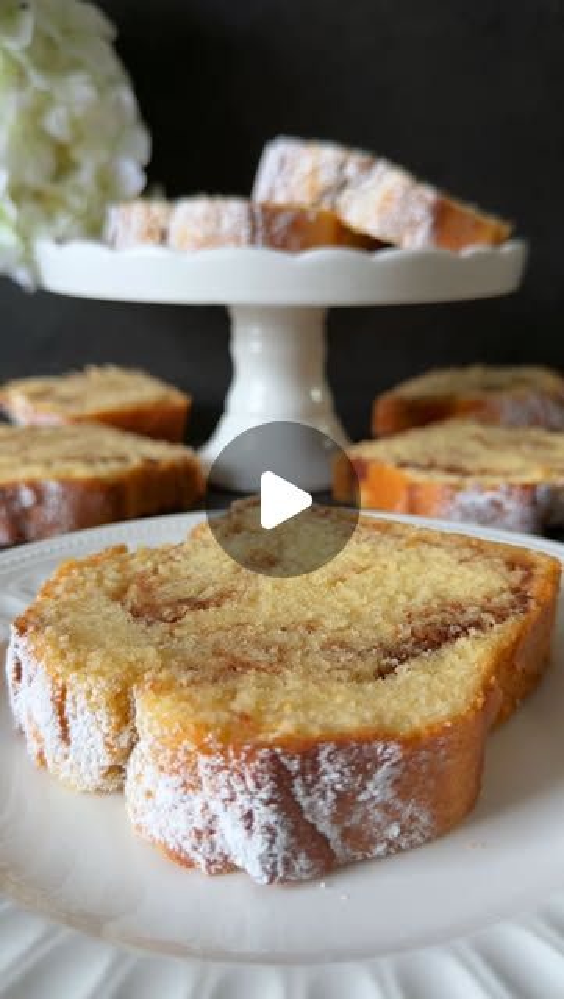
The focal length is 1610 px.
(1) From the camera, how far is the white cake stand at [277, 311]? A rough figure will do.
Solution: 93cm
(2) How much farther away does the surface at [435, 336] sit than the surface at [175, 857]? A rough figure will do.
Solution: 66cm
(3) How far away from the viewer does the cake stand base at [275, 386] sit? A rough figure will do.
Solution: 95cm
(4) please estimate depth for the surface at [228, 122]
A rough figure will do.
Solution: 117cm
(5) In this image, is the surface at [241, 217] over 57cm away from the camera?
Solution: yes
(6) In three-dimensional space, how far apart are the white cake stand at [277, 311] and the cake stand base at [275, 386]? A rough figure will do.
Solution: 5cm
